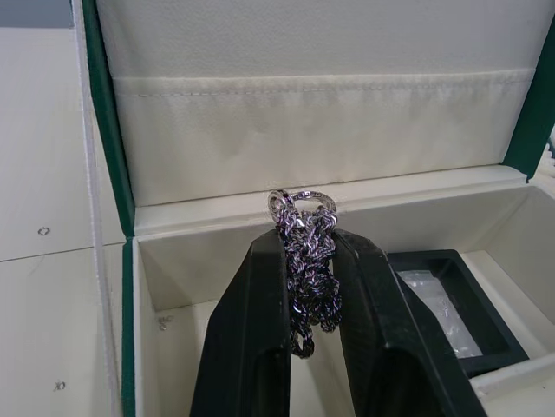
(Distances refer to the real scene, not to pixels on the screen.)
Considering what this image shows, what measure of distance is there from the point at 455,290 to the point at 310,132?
121mm

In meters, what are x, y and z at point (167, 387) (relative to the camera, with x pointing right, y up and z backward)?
(-0.048, -0.078, -0.148)

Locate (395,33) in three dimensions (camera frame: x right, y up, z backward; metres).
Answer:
(0.052, 0.077, -0.148)

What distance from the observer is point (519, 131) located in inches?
7.62

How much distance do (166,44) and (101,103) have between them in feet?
0.108

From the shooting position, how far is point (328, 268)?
0.290 ft

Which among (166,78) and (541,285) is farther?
(541,285)

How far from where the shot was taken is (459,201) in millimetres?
186

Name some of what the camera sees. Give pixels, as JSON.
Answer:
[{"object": "silvery bunched chain", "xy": [308, 261]}]

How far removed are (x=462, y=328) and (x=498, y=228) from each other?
0.240ft

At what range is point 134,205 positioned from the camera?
15.2 cm

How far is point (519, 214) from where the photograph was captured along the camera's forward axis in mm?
200

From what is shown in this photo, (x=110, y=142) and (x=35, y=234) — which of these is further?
(x=35, y=234)

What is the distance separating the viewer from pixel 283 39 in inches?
5.39

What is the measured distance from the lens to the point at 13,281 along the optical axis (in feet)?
0.618

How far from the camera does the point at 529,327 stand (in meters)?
0.193

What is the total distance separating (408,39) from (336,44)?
1.37 inches
